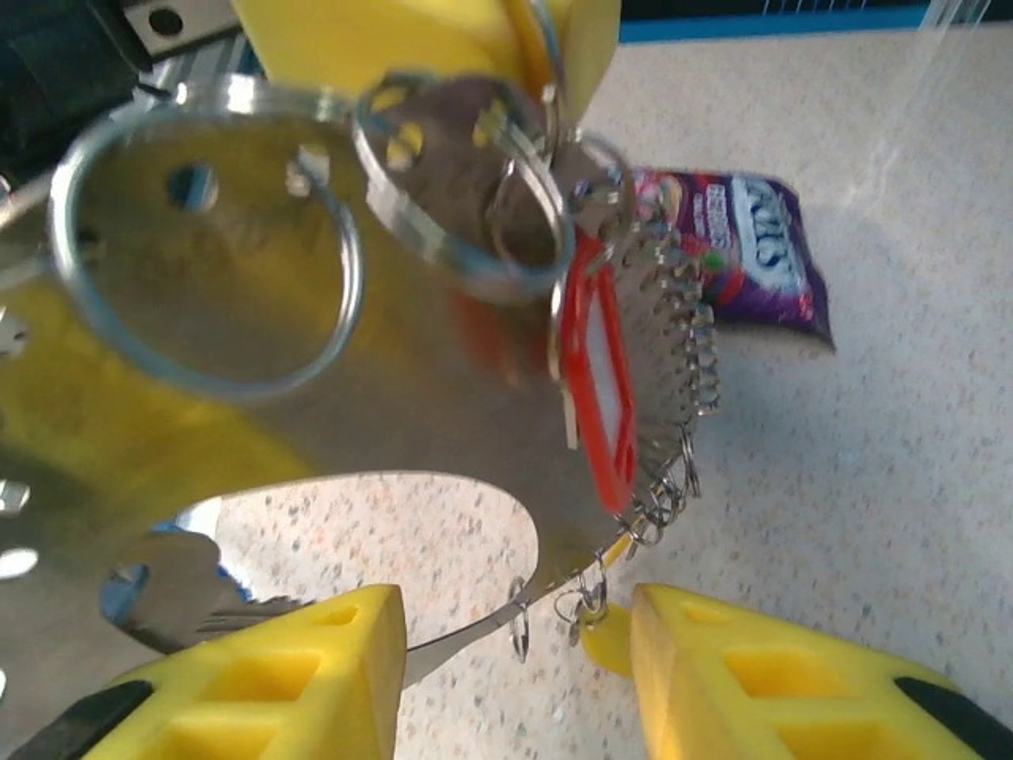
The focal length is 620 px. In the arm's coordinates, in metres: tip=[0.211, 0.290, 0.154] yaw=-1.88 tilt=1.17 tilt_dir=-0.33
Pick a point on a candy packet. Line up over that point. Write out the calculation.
Candy packet: pixel (736, 222)
Where the gripper would land: below the picture
Gap right in the picture: about 0.129 m
Gap up in the picture: about 0.261 m
Picture right, in the arm's axes = (cos(yaw), sin(yaw)) = (cos(-1.88), sin(-1.88)) = (-0.304, -0.953)
Picture up, in the arm's axes = (-sin(yaw), cos(yaw)) = (0.953, -0.304)
Move = gap right * picture right + gap up * picture up = 0.129 * (-0.304, -0.953) + 0.261 * (0.953, -0.304) = (0.210, -0.202) m
Goal = tip + move = (0.211, 0.290) + (0.210, -0.202) = (0.421, 0.088) m
Distance to move = sqrt(0.210^2 + (-0.202)^2) = 0.291 m
Lined up to begin with (within 0.02 m)? 0.291 >= 0.02, so no
